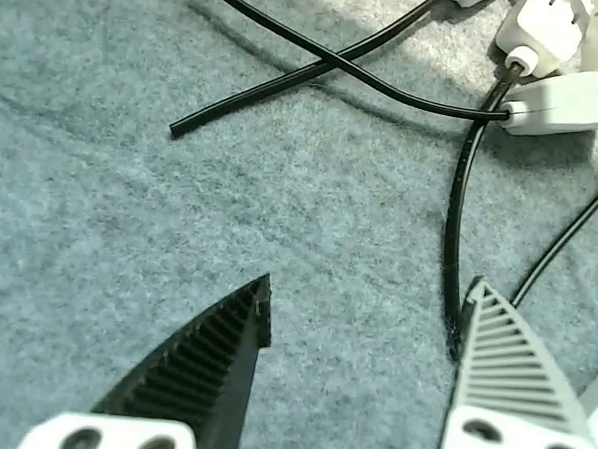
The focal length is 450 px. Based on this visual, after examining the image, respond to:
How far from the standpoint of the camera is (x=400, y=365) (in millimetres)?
163

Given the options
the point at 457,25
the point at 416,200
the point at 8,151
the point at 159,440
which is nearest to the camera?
the point at 159,440

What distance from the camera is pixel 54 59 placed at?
0.520 feet

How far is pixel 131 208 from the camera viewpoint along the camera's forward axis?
15.4 centimetres

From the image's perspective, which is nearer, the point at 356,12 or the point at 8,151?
the point at 8,151

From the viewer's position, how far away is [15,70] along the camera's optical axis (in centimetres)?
15.5

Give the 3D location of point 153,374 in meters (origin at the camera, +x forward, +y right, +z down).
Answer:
(0.089, -0.029, 0.030)

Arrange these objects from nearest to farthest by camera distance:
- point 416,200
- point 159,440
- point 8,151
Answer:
1. point 159,440
2. point 8,151
3. point 416,200

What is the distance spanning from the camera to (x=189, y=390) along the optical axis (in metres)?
0.088

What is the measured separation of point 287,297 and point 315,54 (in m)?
0.091

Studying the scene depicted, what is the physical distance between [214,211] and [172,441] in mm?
96

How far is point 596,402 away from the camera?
17.3 cm

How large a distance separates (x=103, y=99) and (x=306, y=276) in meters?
0.095

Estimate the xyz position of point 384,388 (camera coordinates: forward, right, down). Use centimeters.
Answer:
(16.0, 3.0, 5.8)

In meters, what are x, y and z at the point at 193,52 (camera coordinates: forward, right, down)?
(0.170, -0.039, -0.064)

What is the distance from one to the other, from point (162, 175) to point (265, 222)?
0.040 metres

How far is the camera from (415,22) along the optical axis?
19.2 centimetres

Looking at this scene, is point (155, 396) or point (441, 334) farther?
point (441, 334)

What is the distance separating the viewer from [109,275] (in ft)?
0.487

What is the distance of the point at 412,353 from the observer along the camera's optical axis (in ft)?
0.540

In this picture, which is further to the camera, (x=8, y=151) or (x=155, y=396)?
(x=8, y=151)

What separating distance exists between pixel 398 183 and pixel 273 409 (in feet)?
0.309

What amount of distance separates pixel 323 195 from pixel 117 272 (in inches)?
3.01
